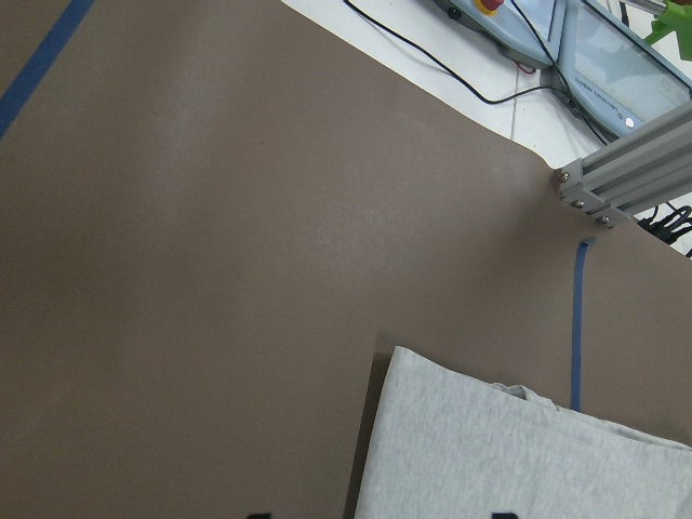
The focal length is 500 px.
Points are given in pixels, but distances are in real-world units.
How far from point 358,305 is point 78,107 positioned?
0.189 m

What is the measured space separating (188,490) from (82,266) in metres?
0.118

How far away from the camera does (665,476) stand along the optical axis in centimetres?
38.8

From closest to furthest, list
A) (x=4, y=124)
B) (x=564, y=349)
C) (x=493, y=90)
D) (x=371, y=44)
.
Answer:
(x=4, y=124)
(x=564, y=349)
(x=371, y=44)
(x=493, y=90)

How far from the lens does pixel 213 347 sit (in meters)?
0.260

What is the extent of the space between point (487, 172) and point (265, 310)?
223 mm

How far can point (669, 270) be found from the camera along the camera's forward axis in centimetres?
48.6

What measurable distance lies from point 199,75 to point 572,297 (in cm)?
32.3

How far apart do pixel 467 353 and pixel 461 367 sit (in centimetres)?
1.2

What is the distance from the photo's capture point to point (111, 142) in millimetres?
267

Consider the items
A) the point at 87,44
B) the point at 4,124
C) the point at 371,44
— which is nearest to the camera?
the point at 4,124

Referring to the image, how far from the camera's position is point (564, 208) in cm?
43.4

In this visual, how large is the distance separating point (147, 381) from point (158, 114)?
148mm

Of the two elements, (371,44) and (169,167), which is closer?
(169,167)

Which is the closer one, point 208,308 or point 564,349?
point 208,308

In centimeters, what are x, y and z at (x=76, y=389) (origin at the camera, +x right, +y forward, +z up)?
(-12.1, 22.5, -5.7)

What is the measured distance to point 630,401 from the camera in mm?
403

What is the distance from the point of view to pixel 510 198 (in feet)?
1.334

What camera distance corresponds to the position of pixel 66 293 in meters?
0.235

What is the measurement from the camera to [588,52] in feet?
2.276

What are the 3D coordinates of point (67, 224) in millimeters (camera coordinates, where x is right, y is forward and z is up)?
(-136, 245, 19)

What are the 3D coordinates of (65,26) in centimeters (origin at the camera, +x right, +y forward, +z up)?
(-15.4, 27.5, 13.0)

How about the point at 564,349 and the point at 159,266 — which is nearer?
the point at 159,266
